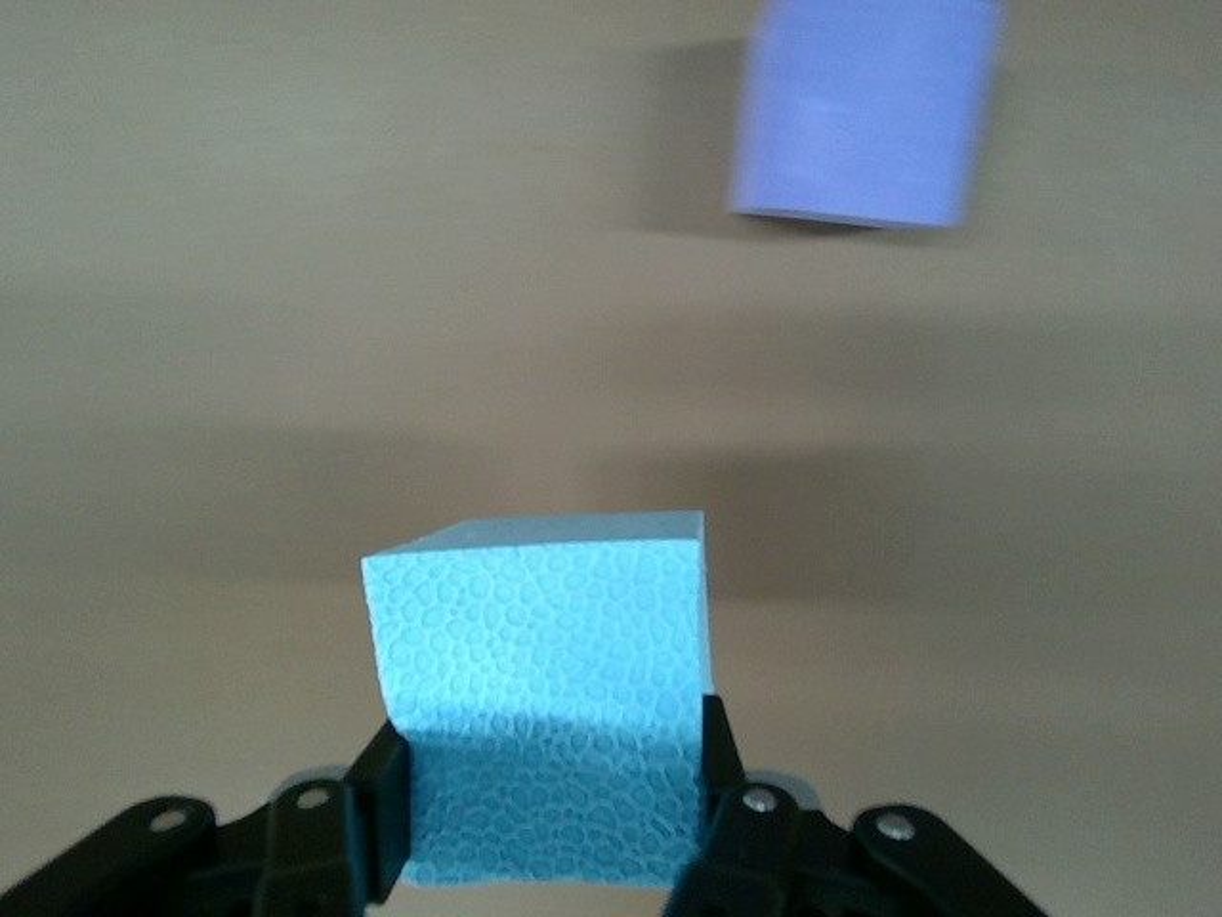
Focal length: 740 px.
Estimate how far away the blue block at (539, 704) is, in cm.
12.8
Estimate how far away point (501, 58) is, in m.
0.27
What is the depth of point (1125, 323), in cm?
28.6
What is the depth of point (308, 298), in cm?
29.2
